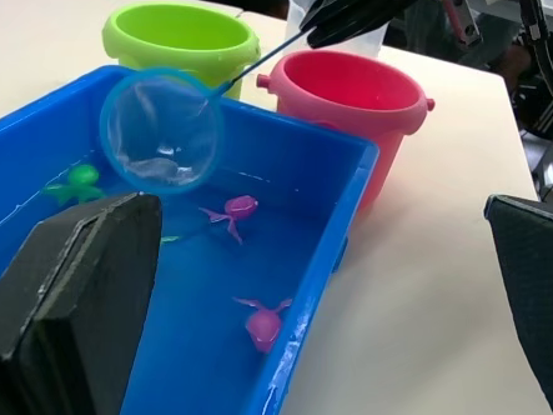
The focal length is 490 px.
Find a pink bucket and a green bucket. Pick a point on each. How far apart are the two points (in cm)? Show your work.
Pink bucket: pixel (350, 93), depth ≈ 37.5 cm
Green bucket: pixel (194, 39), depth ≈ 39.6 cm
Difference across the image ≈ 13.4 cm
Depth difference = 39.6 − 37.5 = 2.1 cm
Total distance = √(difference across the image² + depth difference²) = √(13.4² + 2.1²) = 13.6 cm
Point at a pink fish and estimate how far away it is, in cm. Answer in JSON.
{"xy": [264, 324], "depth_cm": 23.0}
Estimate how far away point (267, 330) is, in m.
0.228
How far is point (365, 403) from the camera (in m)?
0.237
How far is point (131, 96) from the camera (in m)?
0.277
